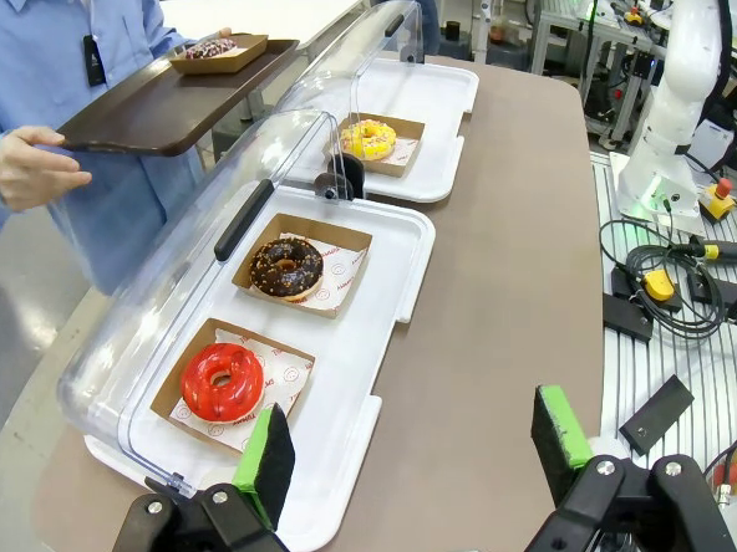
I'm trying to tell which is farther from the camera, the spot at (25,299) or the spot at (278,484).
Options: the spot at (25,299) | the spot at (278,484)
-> the spot at (25,299)
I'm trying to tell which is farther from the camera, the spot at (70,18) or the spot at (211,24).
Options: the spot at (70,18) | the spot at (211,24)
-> the spot at (211,24)
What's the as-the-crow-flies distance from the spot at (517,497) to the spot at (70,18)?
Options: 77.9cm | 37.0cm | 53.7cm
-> 77.9cm
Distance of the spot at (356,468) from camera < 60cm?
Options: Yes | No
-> Yes
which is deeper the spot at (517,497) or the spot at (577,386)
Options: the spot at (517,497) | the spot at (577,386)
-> the spot at (577,386)
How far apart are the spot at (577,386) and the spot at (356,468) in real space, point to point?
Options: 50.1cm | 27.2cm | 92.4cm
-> 27.2cm
